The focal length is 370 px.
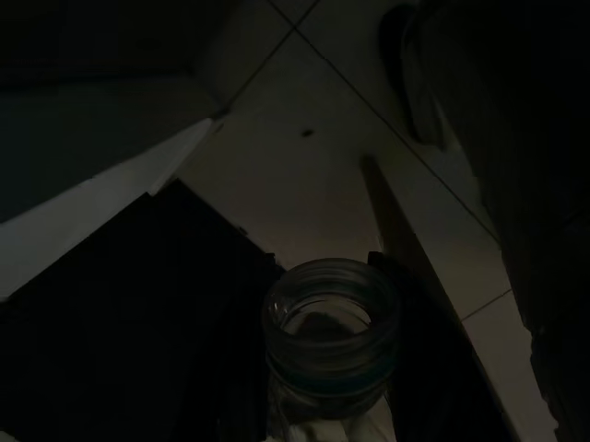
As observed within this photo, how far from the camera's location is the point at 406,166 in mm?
594

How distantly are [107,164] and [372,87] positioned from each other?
1.368ft

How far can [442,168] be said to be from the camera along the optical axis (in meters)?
0.585

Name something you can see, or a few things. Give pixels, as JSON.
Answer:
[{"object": "glass jar", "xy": [332, 341]}]

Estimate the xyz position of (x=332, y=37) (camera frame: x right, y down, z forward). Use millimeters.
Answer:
(51, -254, 534)

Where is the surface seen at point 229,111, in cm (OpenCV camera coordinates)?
(-10.6, -16.4, 59.0)

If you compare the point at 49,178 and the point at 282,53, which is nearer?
the point at 49,178

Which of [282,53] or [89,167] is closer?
[89,167]

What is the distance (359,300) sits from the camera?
8.8cm

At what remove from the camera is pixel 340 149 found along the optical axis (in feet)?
1.968

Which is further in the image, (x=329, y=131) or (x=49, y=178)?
(x=329, y=131)

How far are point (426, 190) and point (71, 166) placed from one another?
1.679 ft

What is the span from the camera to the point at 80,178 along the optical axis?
224mm

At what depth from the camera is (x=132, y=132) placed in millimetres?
309

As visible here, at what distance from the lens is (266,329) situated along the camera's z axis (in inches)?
3.02

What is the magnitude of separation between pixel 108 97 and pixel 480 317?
675mm

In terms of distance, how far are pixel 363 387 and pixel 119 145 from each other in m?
0.268

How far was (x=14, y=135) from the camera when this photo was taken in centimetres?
20.9
